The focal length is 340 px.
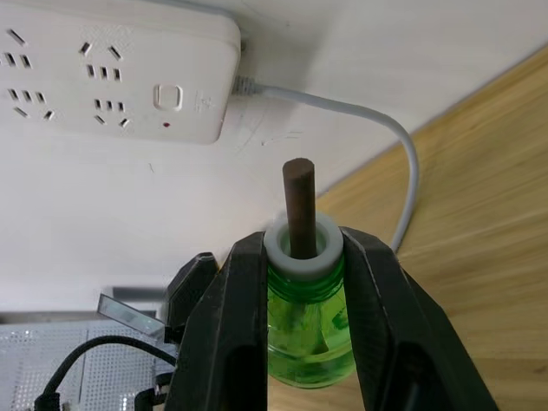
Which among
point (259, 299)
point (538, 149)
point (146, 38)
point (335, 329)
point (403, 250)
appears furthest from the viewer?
point (403, 250)

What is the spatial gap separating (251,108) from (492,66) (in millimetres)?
170

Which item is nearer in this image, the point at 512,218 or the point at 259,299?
the point at 259,299

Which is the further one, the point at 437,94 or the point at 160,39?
the point at 437,94

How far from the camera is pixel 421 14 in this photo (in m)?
0.194

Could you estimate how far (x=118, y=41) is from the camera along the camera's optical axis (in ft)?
0.557

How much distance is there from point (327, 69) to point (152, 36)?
0.111m

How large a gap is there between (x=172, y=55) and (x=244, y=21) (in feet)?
0.156

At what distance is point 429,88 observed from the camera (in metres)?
0.245

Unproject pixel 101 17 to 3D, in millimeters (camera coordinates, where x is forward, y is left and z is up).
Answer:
(164, 85, 92)

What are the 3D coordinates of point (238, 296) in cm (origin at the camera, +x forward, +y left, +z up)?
(6.7, 0.7, -1.8)

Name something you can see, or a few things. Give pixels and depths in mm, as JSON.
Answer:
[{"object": "bare dark wick", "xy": [297, 200], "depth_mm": 81}]

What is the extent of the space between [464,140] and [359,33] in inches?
4.95

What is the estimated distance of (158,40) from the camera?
0.567 feet

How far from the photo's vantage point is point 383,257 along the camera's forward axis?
0.079m

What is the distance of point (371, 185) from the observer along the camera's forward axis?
34.4 cm

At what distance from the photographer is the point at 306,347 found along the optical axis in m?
0.098

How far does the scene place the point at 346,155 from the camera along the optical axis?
1.079ft
